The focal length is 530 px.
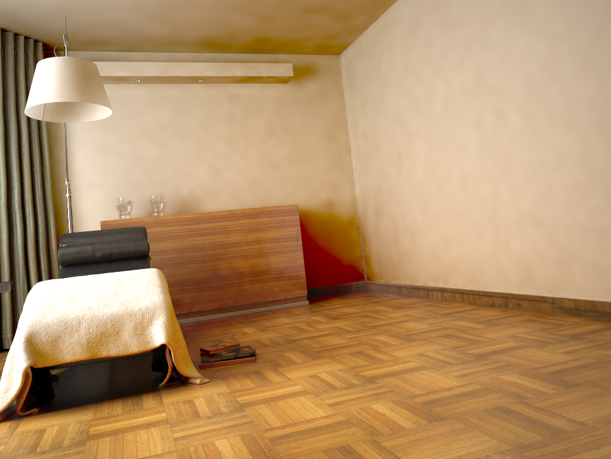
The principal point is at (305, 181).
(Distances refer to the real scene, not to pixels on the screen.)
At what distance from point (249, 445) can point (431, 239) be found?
114 inches

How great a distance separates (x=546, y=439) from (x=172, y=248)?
11.4ft

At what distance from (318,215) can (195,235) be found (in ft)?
4.46

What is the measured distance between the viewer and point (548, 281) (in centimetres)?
305

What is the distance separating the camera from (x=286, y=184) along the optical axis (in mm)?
5223

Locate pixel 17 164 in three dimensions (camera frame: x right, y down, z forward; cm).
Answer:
(-224, -14, 410)

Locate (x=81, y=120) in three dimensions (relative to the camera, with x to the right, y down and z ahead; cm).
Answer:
(-134, -37, 316)

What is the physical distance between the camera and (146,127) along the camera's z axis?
487 cm

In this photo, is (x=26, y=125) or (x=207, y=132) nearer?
(x=26, y=125)

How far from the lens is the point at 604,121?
2634 mm

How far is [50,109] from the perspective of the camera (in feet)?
10.1

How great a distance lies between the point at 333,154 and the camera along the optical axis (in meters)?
5.43

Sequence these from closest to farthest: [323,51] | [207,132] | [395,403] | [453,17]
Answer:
[395,403]
[453,17]
[207,132]
[323,51]

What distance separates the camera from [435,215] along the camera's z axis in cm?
411

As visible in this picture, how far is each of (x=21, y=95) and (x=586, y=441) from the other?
4387mm

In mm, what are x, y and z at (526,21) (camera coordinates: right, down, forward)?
(1292, -938, 3080)

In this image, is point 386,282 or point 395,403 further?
point 386,282

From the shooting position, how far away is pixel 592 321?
2704 mm

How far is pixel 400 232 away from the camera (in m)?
4.63

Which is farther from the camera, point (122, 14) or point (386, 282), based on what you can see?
point (386, 282)

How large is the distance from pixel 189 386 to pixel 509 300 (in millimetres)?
2108

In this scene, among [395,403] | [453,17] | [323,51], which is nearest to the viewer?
[395,403]

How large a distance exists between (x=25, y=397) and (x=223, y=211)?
256cm
